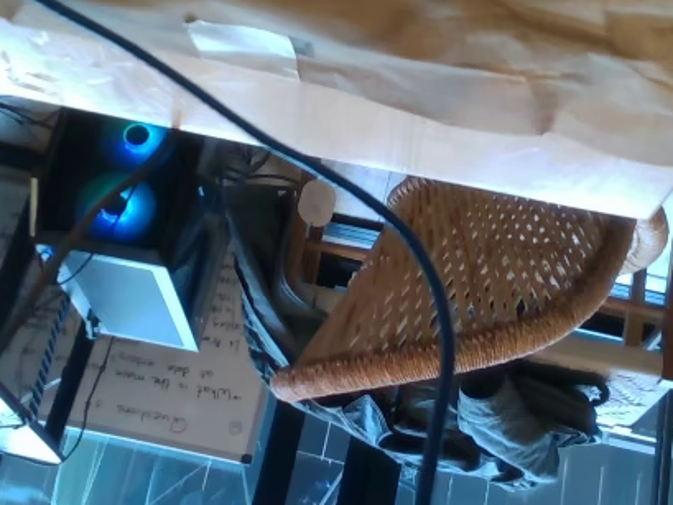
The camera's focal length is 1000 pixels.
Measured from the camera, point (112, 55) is 0.663 metres away.
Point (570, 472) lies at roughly 3.233 metres from the camera.
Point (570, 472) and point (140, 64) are 2.842 metres apart.
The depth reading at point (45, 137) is 2.428 metres.
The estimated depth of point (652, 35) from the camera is 0.414 metres.
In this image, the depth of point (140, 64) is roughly 0.668 metres.
